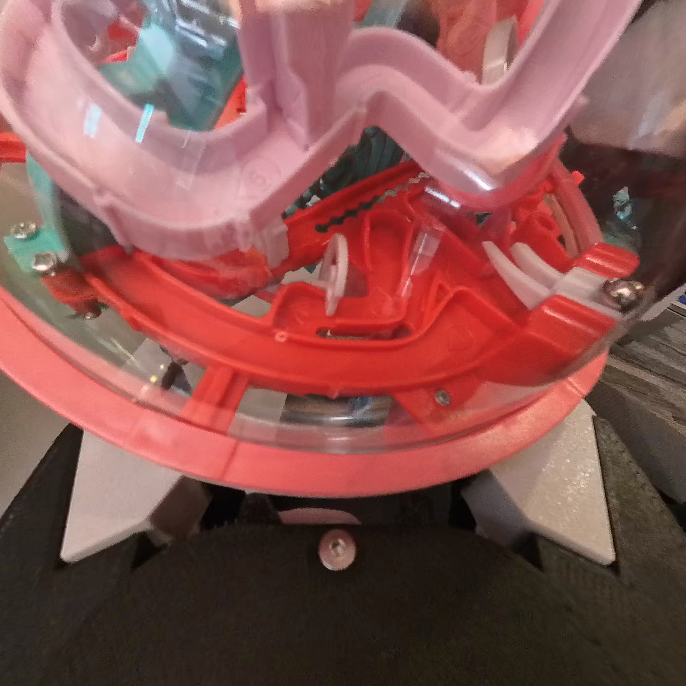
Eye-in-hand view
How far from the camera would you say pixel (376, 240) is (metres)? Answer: 0.064 m
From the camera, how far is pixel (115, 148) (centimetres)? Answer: 4.5 cm
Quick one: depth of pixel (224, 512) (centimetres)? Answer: 7.9 cm
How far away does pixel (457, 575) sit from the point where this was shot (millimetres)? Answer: 47 mm
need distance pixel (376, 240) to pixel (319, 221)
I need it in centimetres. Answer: 1.2 cm
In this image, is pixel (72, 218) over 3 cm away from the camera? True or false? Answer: true
